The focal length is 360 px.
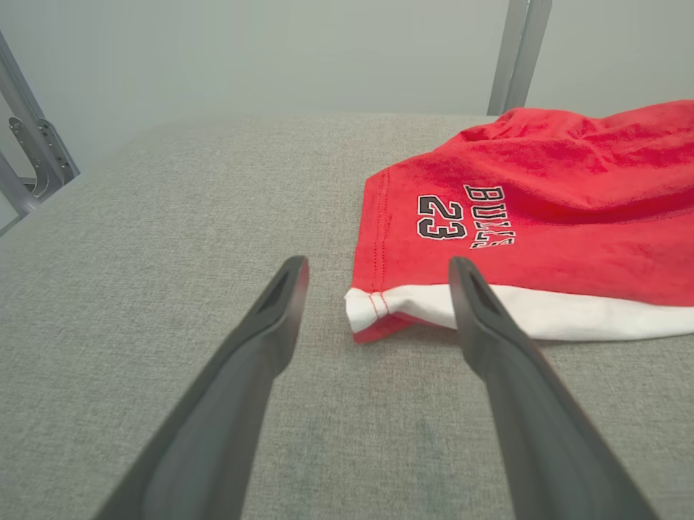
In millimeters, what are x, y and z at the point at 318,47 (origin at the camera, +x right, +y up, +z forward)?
(-52, 396, 641)

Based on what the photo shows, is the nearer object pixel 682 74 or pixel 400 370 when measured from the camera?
pixel 400 370

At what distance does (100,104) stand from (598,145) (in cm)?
91.9

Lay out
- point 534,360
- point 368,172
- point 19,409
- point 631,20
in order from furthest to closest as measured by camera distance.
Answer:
point 631,20, point 368,172, point 19,409, point 534,360

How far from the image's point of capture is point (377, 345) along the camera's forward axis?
0.179m

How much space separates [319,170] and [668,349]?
0.259 m

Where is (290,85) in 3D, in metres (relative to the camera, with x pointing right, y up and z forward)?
(-0.110, 0.348, 0.695)

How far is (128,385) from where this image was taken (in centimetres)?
17.5

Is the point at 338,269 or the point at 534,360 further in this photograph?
the point at 338,269

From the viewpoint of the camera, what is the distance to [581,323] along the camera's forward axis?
0.553 feet

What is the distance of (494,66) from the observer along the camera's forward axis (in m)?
0.627

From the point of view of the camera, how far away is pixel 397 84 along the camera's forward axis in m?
0.669

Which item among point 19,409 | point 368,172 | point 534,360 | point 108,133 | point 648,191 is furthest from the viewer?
point 108,133

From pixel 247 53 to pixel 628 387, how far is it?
29.58 inches

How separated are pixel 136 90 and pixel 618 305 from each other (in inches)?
34.97

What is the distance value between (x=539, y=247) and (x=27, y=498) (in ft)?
0.886

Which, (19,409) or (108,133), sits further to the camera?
(108,133)

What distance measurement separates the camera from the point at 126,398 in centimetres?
17.0

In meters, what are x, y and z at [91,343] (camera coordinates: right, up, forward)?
(-0.134, -0.044, 0.192)

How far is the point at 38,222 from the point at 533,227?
376 millimetres

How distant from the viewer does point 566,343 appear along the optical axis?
0.173 metres

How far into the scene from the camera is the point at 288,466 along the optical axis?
14.8cm

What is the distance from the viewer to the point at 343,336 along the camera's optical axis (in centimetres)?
18.3
